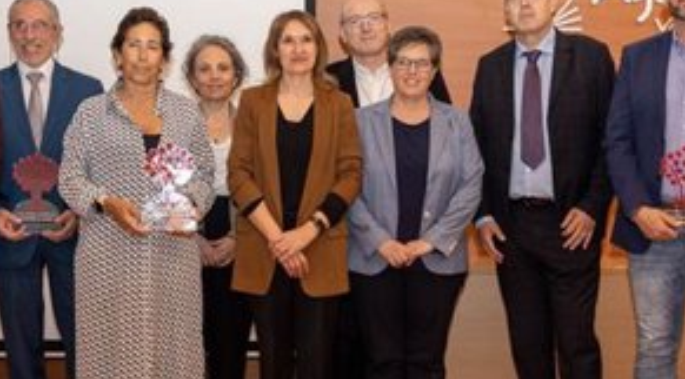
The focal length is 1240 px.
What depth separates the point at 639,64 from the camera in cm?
434

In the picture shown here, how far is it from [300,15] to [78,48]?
2237 millimetres

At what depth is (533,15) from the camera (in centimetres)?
438

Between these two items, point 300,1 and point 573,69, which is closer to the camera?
point 573,69

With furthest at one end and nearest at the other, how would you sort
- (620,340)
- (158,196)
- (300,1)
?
(300,1)
(620,340)
(158,196)

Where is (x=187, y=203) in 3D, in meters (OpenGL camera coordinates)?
(-0.53, -0.05, -4.29)

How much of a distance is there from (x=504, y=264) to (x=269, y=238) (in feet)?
2.88

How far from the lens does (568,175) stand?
439 cm

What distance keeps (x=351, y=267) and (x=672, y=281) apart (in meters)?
1.13

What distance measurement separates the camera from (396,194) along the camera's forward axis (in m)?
4.44

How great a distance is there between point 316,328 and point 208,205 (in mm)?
587

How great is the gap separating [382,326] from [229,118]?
3.47ft

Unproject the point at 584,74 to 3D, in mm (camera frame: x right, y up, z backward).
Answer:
(865, 411, -4425)

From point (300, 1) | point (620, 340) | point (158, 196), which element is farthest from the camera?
point (300, 1)

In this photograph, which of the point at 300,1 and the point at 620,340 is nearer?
the point at 620,340

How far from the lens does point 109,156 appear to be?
4.34 metres

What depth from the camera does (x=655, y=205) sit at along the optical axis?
14.1 ft

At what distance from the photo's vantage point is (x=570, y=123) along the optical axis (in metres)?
4.41

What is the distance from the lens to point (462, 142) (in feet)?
14.6

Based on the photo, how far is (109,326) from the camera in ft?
14.2

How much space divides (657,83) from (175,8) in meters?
2.88

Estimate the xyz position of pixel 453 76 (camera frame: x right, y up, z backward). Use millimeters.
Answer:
(585, 597, -6576)
